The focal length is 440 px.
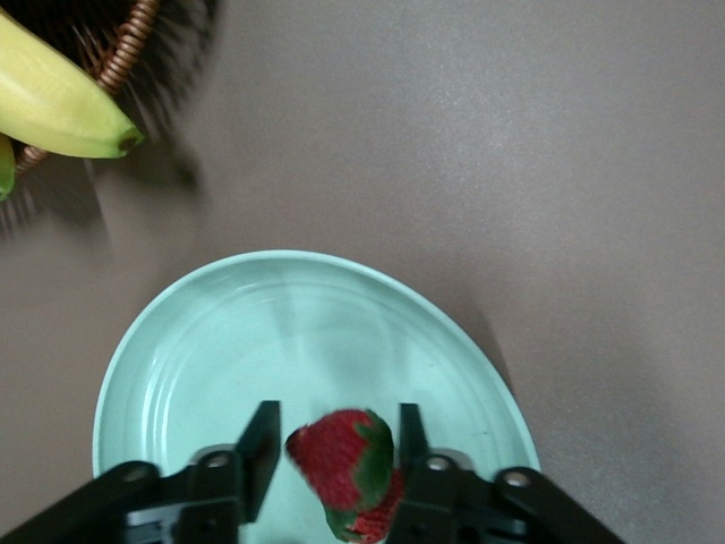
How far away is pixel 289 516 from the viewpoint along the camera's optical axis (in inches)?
7.91

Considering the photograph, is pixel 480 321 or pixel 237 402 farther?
pixel 237 402

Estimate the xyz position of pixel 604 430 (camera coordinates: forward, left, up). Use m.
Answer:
(0.169, -0.092, -0.059)

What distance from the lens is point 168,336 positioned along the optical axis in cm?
20.0

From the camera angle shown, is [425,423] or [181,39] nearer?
[425,423]

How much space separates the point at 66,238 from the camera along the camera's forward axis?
0.235 metres

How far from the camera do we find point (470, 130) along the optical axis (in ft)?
0.576

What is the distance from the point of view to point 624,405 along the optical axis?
6.55 inches

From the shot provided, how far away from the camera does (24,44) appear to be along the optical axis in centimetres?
15.2

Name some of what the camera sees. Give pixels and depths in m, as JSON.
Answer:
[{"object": "yellow banana", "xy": [57, 102], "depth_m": 0.153}]

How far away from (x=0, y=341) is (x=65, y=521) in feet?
0.715

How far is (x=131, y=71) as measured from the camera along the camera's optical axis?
0.214 metres

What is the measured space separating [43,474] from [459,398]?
243 millimetres

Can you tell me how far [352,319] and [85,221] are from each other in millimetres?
158

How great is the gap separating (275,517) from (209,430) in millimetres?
51

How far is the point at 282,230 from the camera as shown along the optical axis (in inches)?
7.86

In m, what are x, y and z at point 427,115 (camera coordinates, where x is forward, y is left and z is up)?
(0.180, -0.025, 0.066)
